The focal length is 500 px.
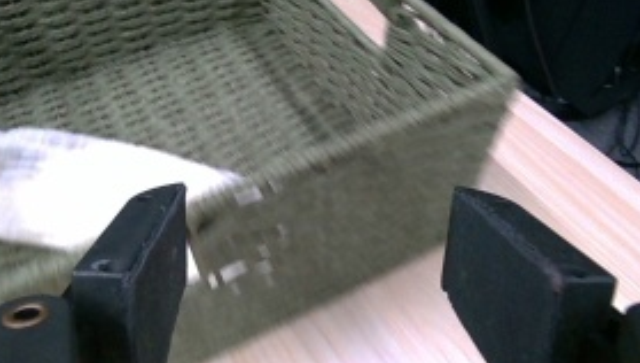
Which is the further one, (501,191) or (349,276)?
(501,191)

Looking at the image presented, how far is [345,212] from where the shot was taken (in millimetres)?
219

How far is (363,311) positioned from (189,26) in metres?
0.274

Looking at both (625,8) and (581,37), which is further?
(581,37)

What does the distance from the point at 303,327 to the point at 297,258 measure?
0.198ft

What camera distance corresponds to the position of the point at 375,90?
321mm

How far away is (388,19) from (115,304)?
9.70 inches

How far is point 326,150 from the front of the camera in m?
0.186

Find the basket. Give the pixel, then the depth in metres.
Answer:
(127,12), 0.368 metres

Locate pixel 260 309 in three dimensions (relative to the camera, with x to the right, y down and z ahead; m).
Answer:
(-0.029, 0.062, 0.241)

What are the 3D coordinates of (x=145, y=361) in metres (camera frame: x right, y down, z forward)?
(-0.026, 0.027, 0.073)

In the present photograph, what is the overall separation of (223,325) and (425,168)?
0.388 ft

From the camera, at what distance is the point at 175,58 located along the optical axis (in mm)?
398

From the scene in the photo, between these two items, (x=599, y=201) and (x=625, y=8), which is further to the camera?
(x=625, y=8)

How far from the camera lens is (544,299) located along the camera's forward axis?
0.076 metres

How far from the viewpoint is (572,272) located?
0.244 ft

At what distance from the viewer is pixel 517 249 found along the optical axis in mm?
83

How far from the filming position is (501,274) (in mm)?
87
